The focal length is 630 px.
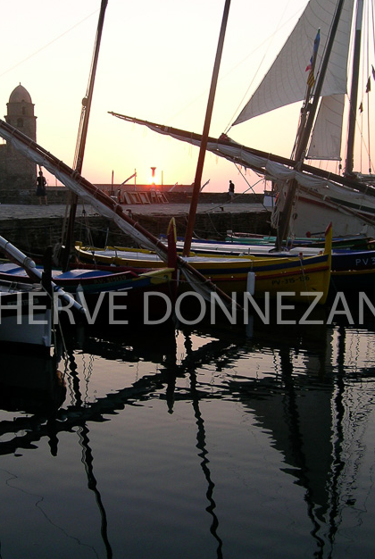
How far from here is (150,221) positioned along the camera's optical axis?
112ft

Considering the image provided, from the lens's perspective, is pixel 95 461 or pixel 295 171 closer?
pixel 95 461

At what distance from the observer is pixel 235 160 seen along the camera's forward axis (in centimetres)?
2581

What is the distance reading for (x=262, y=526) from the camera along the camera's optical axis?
6.34 m

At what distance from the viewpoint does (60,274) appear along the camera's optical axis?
57.2 ft

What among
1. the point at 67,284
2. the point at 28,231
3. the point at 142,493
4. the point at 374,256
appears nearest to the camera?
the point at 142,493

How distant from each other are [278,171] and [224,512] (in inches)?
728

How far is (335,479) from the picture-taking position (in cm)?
756

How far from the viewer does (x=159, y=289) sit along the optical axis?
16787mm

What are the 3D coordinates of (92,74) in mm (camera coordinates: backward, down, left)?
(-19070, -6138, 2857)

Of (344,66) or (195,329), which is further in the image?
(344,66)

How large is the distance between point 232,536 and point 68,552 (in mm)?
1609

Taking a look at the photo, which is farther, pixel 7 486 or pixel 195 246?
pixel 195 246

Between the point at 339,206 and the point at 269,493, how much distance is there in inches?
916

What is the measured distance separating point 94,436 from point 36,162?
1066 cm

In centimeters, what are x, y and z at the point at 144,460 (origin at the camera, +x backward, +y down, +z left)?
(-803, 234, 56)

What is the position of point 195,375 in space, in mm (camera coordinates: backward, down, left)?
(-12552, 1928, -152)

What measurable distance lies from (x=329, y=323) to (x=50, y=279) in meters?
8.99

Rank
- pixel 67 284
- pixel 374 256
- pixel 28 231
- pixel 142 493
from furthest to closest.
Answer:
pixel 28 231, pixel 374 256, pixel 67 284, pixel 142 493

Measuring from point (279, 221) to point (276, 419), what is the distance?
14060mm

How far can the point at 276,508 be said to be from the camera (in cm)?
672

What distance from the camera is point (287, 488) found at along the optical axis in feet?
23.8

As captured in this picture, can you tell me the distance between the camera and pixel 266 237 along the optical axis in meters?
31.1
